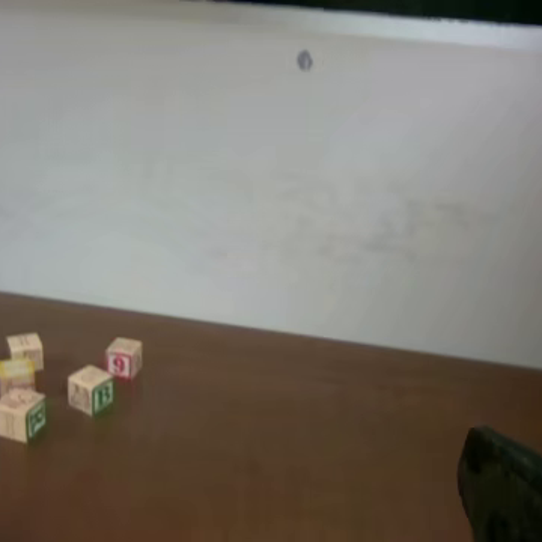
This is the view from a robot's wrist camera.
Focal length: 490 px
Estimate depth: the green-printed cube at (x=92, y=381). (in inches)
17.5 in

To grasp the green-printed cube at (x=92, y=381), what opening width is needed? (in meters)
0.041 m

